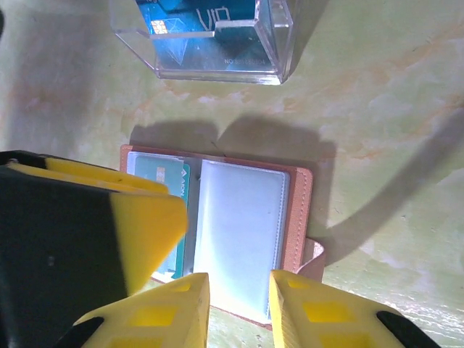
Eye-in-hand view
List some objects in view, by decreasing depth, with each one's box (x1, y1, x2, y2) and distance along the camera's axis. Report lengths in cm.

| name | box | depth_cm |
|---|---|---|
| blue bank card | [136, 0, 276, 72] | 16.0 |
| clear plastic box | [109, 0, 299, 85] | 15.3 |

